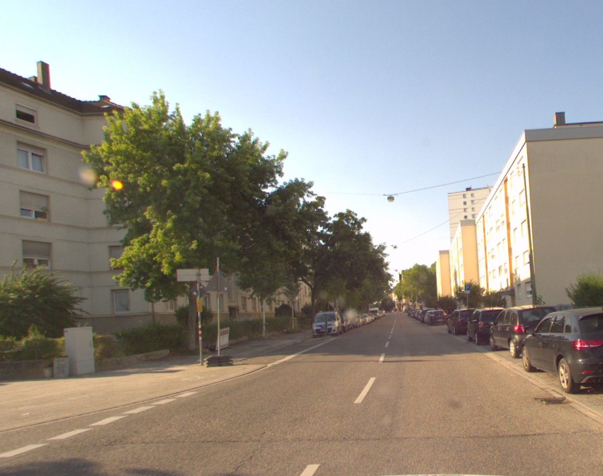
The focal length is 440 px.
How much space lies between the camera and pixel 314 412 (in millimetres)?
6970

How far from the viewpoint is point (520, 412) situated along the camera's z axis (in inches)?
226

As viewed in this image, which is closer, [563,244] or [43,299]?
[43,299]

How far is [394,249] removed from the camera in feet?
182

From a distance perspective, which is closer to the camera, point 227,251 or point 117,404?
point 117,404

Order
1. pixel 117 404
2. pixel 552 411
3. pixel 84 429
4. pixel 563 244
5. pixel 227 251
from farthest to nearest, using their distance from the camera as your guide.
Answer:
1. pixel 563 244
2. pixel 227 251
3. pixel 117 404
4. pixel 84 429
5. pixel 552 411

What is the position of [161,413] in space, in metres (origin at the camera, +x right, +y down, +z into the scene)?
(-2.19, 2.87, 7.81)

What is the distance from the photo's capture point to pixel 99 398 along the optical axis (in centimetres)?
1047

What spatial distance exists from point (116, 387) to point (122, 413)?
4.05 m

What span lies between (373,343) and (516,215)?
25.9 metres

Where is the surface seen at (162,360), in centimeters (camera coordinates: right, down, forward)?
(-544, 509, 1999)

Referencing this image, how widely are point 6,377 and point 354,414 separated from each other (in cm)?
1238

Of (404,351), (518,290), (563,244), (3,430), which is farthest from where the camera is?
(518,290)

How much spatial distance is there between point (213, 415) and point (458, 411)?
12.7 feet

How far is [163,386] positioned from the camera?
11.5m

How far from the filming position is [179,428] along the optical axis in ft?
21.8

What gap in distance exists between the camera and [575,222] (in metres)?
33.2

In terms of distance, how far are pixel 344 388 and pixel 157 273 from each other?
12.6 metres

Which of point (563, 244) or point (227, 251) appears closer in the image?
point (227, 251)

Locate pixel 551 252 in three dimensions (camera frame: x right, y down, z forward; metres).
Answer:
(20.64, 0.80, 33.42)

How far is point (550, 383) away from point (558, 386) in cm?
35

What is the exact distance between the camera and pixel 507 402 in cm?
649

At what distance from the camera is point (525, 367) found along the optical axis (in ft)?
30.3
